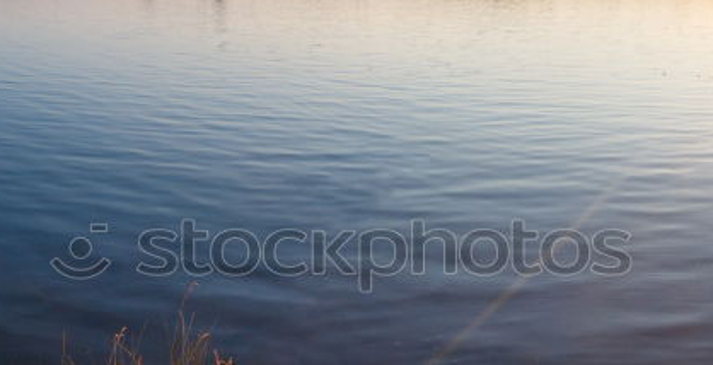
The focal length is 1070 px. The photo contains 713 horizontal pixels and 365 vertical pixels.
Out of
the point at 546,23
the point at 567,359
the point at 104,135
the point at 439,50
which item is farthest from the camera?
the point at 546,23

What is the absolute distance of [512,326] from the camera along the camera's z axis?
10.9 metres

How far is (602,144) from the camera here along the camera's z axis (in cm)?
2124

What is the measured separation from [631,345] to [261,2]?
6245 centimetres

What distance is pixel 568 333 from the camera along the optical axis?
10702mm

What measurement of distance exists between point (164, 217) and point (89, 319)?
4.48 meters

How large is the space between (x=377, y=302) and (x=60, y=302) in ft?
11.3

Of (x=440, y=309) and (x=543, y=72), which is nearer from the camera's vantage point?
(x=440, y=309)

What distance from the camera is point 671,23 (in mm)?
52226

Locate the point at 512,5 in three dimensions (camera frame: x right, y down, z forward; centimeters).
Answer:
(954, -1075, 6656)

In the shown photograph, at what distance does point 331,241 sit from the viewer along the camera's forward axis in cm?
1413

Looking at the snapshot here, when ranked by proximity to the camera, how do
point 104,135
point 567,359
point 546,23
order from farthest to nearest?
point 546,23 → point 104,135 → point 567,359

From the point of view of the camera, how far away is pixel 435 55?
121 feet

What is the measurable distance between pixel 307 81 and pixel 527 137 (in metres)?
9.77

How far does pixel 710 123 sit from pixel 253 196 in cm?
1173

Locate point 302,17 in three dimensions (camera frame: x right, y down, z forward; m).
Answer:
(-2.75, -8.32, 55.06)

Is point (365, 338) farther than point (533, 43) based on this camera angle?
No

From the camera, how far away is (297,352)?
1018cm

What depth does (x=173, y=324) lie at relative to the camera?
10828 mm

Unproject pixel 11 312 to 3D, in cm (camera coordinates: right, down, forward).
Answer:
(-363, 137, 1112)

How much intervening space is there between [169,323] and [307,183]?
279 inches

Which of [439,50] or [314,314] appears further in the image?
[439,50]

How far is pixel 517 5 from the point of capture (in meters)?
66.6
